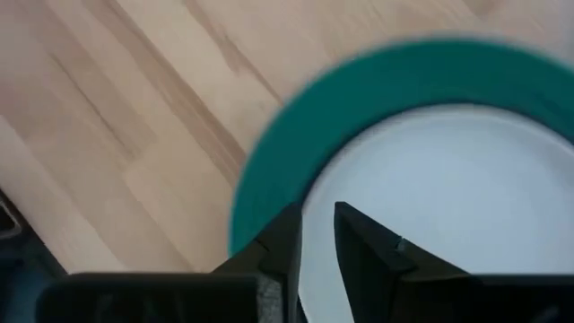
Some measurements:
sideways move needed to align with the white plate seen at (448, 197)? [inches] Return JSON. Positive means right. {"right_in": 3.9}
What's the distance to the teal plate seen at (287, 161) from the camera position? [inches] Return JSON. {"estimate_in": 7.9}
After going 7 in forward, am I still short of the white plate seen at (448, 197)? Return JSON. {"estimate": false}
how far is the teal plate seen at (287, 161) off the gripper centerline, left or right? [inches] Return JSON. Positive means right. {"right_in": -0.5}
